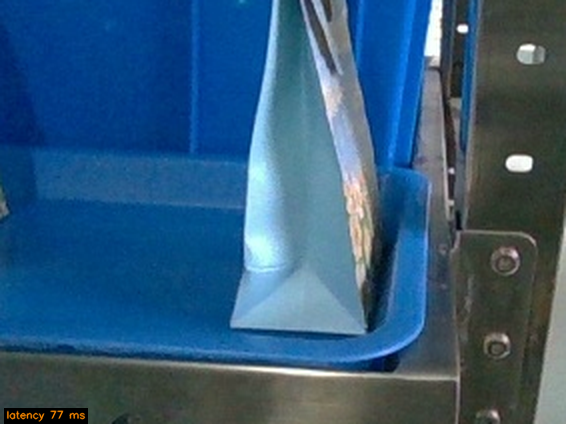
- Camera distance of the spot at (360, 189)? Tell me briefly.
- About 35.8 cm.
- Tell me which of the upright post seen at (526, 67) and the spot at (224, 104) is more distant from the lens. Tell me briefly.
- Farther: the spot at (224, 104)
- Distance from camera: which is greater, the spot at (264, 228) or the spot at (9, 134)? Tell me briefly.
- The spot at (9, 134), it's more distant.
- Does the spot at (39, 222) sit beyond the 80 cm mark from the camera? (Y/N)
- N
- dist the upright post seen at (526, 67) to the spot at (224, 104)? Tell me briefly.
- Best guess: 21.8 cm.
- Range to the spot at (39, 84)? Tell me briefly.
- Estimated at 52.4 cm.
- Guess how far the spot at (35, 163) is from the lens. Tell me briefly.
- Roughly 52.1 cm from the viewpoint.
